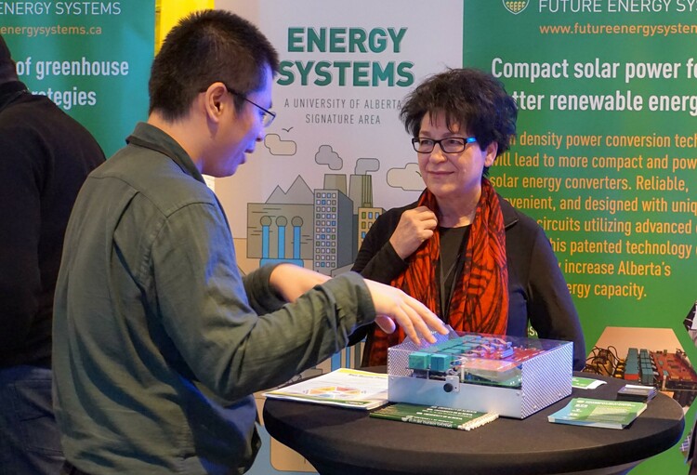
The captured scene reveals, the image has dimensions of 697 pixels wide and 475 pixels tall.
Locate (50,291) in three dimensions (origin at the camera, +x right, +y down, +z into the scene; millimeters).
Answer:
(-773, 140, 2129)

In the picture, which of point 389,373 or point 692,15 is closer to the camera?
point 389,373

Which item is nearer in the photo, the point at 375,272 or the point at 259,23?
the point at 375,272

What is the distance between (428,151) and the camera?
261 centimetres

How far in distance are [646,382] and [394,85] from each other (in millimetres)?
1474

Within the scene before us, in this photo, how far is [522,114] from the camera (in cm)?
317

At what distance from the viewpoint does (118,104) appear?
344 cm

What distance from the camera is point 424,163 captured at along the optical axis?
2637 mm

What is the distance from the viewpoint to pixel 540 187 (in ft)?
10.4

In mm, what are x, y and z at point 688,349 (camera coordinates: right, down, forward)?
(1262, 414, 3047)

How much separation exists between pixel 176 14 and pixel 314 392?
1.91 m

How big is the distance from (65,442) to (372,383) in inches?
31.4

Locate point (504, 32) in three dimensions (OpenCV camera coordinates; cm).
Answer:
(60, -79, 317)

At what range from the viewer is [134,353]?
1400 mm

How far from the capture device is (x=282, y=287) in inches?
66.0

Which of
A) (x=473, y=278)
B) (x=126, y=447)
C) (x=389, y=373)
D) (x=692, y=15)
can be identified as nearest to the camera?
(x=126, y=447)

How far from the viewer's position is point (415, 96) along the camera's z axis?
8.86 feet

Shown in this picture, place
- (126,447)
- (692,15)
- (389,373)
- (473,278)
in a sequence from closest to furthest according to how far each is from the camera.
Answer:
1. (126,447)
2. (389,373)
3. (473,278)
4. (692,15)

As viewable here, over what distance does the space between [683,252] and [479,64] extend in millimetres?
1045

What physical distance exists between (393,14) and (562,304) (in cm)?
135

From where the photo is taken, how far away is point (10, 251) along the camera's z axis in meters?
1.96

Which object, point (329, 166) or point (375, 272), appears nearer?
point (375, 272)

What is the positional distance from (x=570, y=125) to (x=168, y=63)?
6.53 feet
